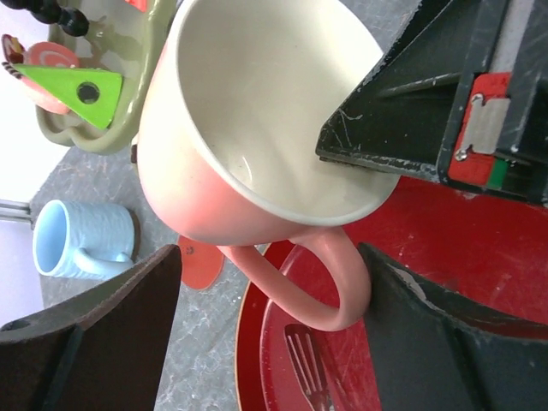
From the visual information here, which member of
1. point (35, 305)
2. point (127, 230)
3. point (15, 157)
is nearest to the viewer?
point (127, 230)

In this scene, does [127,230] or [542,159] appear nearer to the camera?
[542,159]

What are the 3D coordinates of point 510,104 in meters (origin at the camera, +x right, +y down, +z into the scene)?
(0.039, -0.017, 0.061)

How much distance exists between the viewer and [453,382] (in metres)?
0.071

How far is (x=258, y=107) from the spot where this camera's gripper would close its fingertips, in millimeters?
60

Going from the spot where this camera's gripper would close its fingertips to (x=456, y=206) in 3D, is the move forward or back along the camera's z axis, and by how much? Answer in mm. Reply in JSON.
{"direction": "forward", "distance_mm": 116}

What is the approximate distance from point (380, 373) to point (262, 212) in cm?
6.8

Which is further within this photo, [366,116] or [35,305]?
[35,305]

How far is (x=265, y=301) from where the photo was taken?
1.131 feet

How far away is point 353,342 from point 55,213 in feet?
1.236

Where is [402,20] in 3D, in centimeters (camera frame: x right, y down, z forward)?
(10.9, -15.8, 31.6)

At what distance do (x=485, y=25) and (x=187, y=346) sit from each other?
409mm

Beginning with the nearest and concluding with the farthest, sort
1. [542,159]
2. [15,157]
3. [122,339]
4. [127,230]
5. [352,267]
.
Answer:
[542,159], [122,339], [352,267], [127,230], [15,157]

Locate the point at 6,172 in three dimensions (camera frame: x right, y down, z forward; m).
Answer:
(-0.497, -0.061, 0.677)

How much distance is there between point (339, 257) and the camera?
11.2 centimetres

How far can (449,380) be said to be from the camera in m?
0.073

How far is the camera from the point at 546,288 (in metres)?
0.228

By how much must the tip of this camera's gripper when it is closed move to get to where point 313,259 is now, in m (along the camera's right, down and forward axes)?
(0.038, 0.028, 0.178)

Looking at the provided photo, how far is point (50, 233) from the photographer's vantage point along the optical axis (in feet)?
1.489

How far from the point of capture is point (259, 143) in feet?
0.521

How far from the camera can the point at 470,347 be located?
6.5cm

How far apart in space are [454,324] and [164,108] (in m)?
0.086

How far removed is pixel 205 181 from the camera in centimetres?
9.9

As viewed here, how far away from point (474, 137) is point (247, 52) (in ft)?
0.310

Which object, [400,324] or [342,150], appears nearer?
[400,324]

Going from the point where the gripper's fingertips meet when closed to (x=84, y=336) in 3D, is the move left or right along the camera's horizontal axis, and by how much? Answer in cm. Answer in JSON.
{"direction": "left", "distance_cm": 3.5}

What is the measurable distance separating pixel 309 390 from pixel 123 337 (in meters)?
0.225
